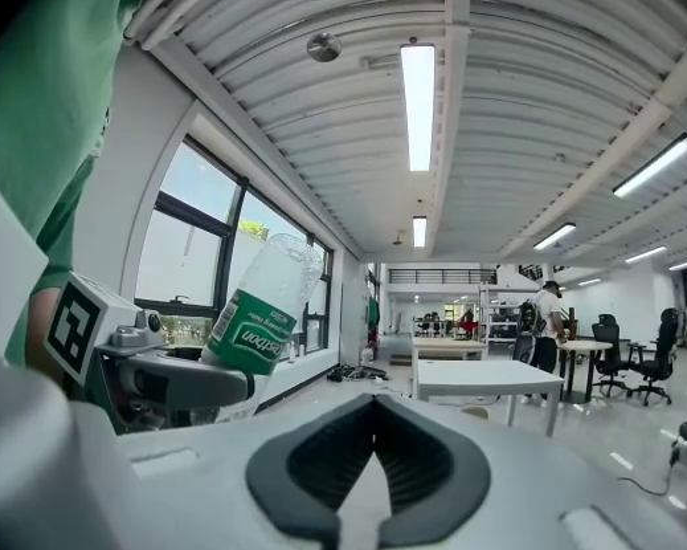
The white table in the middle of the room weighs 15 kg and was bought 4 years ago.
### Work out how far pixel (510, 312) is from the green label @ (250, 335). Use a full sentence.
distance from pixel (510, 312) to the green label @ (250, 335) is roughly 18.1 ft

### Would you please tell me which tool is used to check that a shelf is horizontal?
A spirit level.

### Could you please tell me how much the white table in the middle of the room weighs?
15 kg.

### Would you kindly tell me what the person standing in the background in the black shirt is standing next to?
A table, but their shirt is white.

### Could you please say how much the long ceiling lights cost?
I can't tell their price from a photo.

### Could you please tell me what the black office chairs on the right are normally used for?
Sitting on, usually at a desk.

